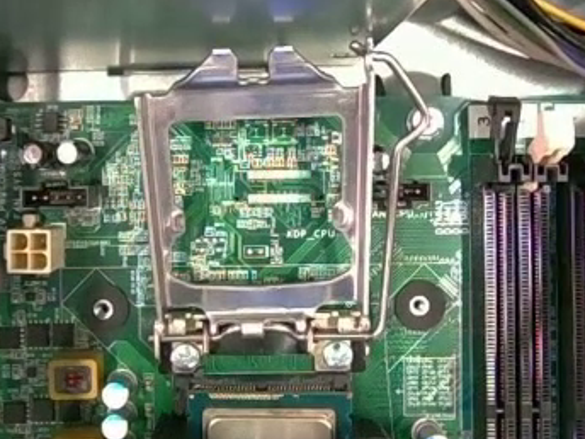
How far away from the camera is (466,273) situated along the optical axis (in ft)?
0.550

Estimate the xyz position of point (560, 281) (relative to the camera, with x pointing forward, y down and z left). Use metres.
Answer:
(0.167, 0.015, -0.063)

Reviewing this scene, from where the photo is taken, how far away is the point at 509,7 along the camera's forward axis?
148 millimetres

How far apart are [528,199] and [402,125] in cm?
3.4

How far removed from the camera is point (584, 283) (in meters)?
0.164

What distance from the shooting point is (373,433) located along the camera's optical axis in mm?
151

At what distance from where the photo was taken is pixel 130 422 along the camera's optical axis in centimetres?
15.9

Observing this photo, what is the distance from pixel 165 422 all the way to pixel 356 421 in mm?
44

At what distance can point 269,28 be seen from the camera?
0.124 metres

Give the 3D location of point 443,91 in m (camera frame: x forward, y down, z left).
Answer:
(0.174, -0.033, -0.038)

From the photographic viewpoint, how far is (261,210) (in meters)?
0.163

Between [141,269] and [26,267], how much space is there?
1.06 inches

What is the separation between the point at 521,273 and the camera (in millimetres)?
165

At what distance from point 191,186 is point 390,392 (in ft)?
0.227

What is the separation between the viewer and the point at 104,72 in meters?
0.164

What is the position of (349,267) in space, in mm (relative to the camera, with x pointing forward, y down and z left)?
(163, 11, -13)

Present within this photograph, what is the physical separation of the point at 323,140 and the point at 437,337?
0.055m

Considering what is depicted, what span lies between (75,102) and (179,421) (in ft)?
0.259
